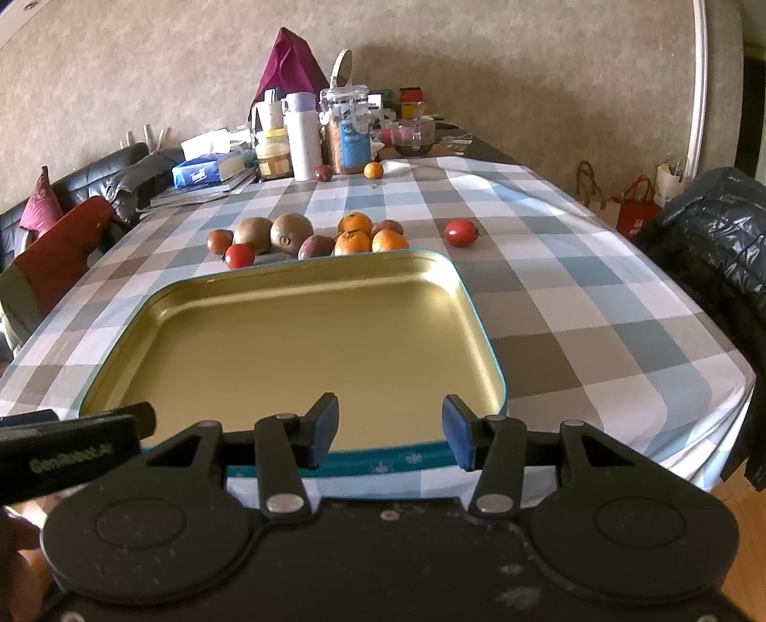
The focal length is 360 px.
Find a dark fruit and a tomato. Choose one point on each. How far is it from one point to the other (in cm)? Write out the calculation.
Dark fruit: pixel (317, 245), depth ≈ 36.9 cm
Tomato: pixel (461, 232), depth ≈ 39.3 cm
Gap across the image ≈ 15.8 cm
Depth gap = 39.3 − 36.9 = 2.4 cm
Straight-line distance = √(gap across the image² + depth gap²) = √(15.8² + 2.4²) = 16.0 cm
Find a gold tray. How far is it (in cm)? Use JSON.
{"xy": [387, 331], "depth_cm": 29.2}
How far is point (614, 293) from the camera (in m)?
0.322
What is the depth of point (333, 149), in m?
0.668
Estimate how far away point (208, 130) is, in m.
1.543
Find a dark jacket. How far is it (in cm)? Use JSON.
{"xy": [684, 245], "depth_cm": 61.2}
